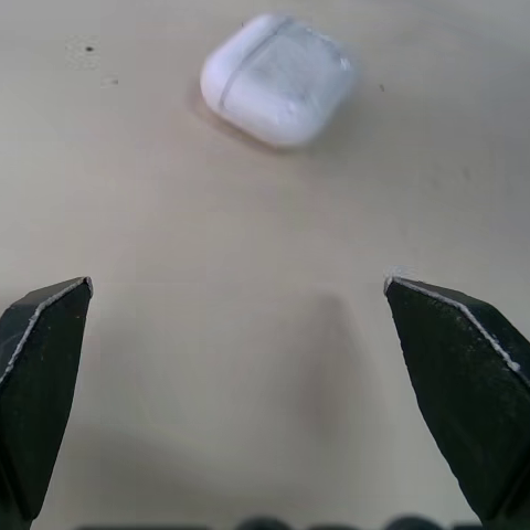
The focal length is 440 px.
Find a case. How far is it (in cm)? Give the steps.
Position in the image: (278, 80)
Endpoints: (226, 41), (331, 120)
Size in the image = √((331 − 226)² + (120 − 41)²) = 131 px
Real size ≈ 4.5 cm
Distance = focal length × real size ÷ size in the image = 440 × 4.5 ÷ 131 = 15.1 cm
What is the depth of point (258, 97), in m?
0.14
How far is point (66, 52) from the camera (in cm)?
15.1
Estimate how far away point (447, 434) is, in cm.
7.5
